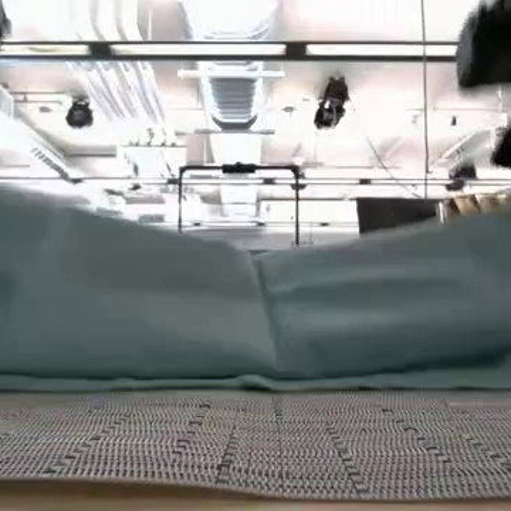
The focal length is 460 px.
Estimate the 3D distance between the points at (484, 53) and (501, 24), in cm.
1.7
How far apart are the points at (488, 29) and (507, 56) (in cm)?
2.1
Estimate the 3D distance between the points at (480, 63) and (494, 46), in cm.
1.3
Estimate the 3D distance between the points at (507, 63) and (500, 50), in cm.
1.7
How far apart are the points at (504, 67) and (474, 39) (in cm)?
2.9
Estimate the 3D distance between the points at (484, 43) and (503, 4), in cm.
2.2
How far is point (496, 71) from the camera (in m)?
0.303
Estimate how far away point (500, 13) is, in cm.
26.9
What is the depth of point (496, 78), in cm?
31.0
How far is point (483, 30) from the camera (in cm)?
28.4
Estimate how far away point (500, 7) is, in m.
0.269
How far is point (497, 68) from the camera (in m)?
0.300
